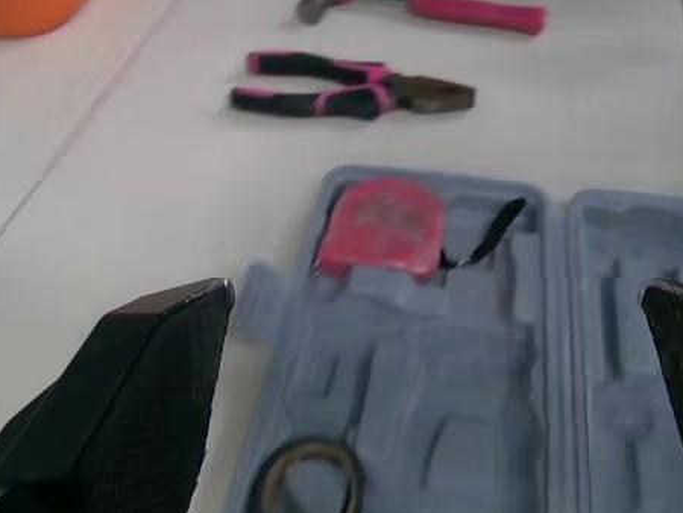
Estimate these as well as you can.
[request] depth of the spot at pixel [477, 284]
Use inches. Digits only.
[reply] 11.4
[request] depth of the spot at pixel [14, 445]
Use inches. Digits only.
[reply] 2.4
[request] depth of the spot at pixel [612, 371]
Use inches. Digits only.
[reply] 9.9
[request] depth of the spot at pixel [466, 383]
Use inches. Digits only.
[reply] 10.2
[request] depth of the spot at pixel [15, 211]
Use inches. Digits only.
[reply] 14.6
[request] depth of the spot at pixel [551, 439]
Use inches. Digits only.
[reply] 8.9
